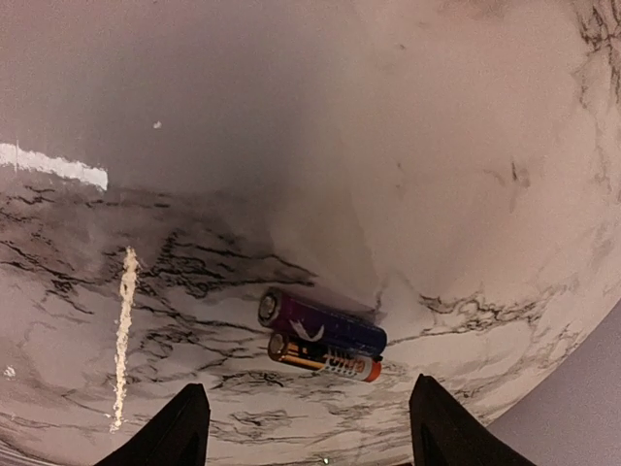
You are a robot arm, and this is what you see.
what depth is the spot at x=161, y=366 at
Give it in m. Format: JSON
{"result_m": 0.096}
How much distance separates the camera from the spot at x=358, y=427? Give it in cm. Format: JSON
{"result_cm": 16.4}
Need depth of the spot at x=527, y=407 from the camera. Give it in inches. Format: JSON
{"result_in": 10.6}
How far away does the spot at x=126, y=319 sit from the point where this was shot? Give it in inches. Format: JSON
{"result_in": 3.2}
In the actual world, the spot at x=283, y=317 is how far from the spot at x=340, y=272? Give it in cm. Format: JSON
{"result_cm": 2.0}
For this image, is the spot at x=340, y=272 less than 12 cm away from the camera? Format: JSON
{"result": true}
